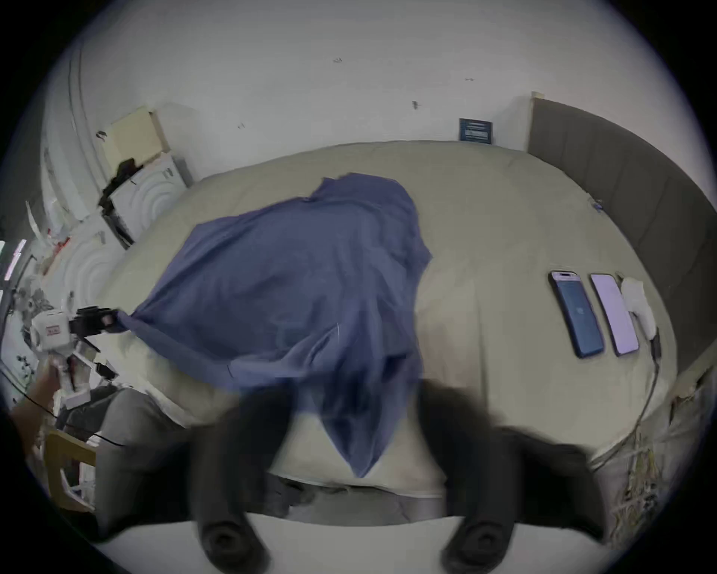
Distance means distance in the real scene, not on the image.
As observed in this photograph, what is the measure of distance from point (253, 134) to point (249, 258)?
1.114 m

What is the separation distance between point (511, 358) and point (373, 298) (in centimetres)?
18.5

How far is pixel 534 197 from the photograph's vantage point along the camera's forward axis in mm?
384

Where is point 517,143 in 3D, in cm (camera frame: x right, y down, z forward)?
(83.8, -75.9, 73.4)

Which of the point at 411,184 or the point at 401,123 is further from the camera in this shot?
the point at 401,123

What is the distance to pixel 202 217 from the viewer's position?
57.9cm

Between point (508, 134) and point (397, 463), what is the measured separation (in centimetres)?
133.2

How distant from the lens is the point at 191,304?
28.8cm

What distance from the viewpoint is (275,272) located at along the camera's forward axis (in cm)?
30.6

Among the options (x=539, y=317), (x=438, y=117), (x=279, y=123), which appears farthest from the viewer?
(x=279, y=123)

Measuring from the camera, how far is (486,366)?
0.201 m

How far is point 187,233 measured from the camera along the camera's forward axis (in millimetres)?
532

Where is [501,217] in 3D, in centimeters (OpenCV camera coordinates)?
(28.9, -14.1, 35.2)

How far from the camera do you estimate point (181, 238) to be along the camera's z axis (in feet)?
1.697

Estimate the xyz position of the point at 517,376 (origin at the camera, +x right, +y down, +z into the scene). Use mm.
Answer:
(182, 103, 185)

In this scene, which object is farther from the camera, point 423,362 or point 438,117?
point 438,117

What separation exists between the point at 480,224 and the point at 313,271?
0.312 m

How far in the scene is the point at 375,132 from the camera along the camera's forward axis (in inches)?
34.87

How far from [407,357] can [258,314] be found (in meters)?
0.196

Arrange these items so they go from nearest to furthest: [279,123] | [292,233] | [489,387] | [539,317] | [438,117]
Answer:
[489,387], [539,317], [292,233], [438,117], [279,123]

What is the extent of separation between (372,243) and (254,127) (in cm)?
120.4

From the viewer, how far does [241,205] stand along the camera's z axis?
564 mm

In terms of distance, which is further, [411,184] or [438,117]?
[438,117]
